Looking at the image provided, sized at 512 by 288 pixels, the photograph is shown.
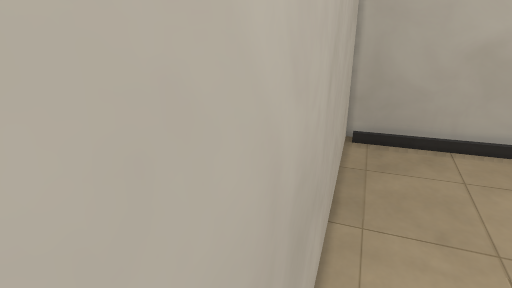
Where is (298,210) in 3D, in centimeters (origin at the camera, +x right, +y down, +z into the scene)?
(7.7, 12.1, 48.5)

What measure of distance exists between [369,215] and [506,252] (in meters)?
0.492

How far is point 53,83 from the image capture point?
0.079 metres

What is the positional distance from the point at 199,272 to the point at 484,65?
1926mm

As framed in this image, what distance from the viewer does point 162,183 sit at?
0.423 ft

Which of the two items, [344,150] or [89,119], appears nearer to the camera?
[89,119]

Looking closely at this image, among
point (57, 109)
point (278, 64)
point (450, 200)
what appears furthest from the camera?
point (450, 200)

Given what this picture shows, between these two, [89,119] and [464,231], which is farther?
[464,231]

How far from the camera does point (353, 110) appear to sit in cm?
186.5

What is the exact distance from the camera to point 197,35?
14.2cm

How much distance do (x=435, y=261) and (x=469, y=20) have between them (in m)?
1.262

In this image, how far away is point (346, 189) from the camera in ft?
4.678

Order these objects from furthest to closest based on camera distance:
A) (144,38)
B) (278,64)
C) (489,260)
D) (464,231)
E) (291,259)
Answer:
(464,231) → (489,260) → (291,259) → (278,64) → (144,38)

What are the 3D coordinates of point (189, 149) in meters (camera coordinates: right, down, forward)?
(-0.036, 0.003, 0.147)

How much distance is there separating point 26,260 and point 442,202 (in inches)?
61.79

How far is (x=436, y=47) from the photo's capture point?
5.018ft

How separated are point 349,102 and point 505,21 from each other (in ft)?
2.836

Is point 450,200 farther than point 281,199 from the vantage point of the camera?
Yes

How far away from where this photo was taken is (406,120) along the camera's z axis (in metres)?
1.768

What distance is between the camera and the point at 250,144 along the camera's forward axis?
0.754ft

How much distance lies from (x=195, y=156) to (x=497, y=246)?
1.391m

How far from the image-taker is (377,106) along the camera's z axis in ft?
5.887

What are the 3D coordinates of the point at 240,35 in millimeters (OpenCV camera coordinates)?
(-11, -77, 189)
